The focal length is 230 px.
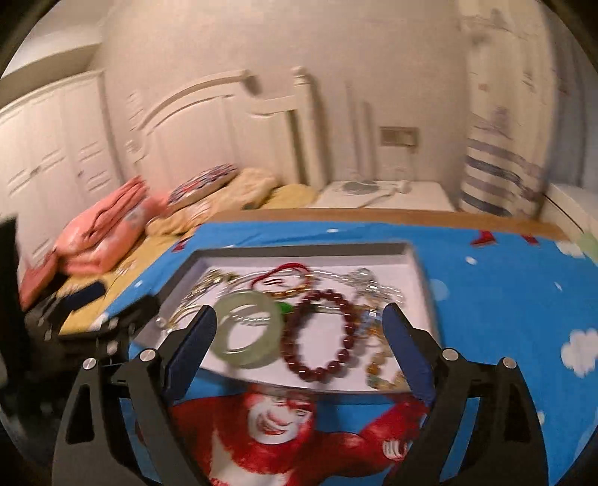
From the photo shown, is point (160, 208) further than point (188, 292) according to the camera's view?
Yes

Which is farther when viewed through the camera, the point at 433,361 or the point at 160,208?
the point at 160,208

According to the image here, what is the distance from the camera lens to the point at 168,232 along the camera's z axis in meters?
0.909

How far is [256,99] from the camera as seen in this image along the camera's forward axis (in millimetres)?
910

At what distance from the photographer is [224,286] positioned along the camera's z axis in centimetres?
28.1

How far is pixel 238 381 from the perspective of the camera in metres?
0.146

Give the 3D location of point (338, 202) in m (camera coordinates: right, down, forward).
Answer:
(0.140, -0.163, 0.829)

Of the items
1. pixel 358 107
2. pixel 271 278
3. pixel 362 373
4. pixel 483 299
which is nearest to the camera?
pixel 362 373

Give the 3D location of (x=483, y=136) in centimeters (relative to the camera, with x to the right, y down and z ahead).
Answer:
(55.9, -33.7, 47.4)

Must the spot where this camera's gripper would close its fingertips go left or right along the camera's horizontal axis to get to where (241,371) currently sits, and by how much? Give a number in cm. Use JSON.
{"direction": "left", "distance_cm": 5.3}

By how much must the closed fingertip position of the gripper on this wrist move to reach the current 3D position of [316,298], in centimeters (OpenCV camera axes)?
(1.4, 1.3, 8.8)

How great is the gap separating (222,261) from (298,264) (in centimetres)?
12.4

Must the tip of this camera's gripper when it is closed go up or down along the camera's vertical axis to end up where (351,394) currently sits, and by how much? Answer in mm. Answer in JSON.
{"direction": "down", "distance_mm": 59}

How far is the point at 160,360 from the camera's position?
0.217 feet

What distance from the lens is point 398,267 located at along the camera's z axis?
251 mm

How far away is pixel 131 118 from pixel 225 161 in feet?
3.623

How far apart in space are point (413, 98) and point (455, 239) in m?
0.795

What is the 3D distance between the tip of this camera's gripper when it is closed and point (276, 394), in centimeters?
7.8

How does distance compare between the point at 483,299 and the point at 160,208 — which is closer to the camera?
the point at 483,299

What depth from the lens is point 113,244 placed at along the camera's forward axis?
0.770m

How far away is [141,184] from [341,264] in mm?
1231

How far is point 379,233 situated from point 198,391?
0.975 ft

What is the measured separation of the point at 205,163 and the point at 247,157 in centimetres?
31.4

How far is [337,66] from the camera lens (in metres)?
0.758

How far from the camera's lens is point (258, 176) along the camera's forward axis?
102.5 cm

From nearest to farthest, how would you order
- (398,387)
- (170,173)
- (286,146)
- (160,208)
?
(398,387) → (286,146) → (160,208) → (170,173)

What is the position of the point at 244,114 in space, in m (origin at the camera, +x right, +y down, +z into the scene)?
(-0.276, -0.649, 0.975)
